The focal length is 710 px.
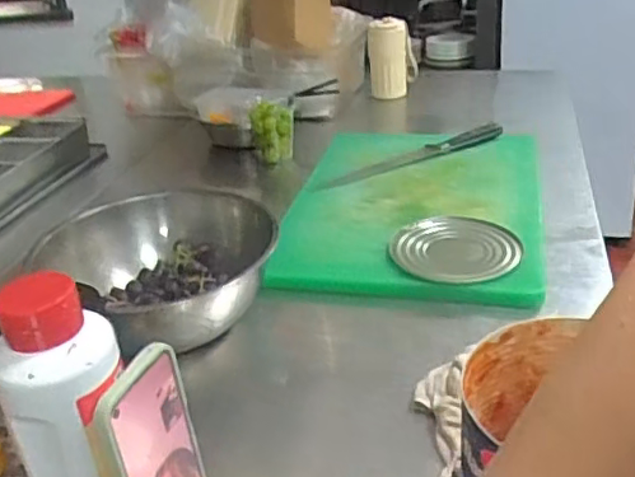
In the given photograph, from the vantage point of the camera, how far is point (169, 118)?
147.5 cm

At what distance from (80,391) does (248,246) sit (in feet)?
1.37

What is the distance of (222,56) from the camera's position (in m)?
1.33

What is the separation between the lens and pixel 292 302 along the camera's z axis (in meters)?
0.81

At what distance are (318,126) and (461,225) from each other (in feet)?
1.82

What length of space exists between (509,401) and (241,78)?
3.196 ft

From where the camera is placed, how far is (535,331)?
50.7cm

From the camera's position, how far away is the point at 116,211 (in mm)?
830

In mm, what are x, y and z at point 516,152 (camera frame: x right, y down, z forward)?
(303, -132, 1088)

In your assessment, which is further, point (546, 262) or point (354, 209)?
point (354, 209)

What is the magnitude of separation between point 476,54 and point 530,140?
3.927 ft

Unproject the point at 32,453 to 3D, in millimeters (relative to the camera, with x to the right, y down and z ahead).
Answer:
(-180, 136, 447)

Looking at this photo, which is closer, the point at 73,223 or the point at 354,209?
the point at 73,223

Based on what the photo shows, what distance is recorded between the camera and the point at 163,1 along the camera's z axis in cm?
130.4

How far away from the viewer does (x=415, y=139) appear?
1154mm

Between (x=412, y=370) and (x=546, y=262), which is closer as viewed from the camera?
(x=412, y=370)

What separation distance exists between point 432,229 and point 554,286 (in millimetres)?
158

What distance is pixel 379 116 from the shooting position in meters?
1.46

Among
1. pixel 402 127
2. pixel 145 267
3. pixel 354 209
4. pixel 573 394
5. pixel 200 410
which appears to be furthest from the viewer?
pixel 402 127

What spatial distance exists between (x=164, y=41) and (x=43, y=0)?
138.7 centimetres

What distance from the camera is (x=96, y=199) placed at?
123.3cm

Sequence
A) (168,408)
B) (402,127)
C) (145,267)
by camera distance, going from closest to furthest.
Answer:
1. (168,408)
2. (145,267)
3. (402,127)

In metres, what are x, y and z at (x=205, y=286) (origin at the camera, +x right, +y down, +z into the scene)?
(-0.125, 0.054, 0.790)
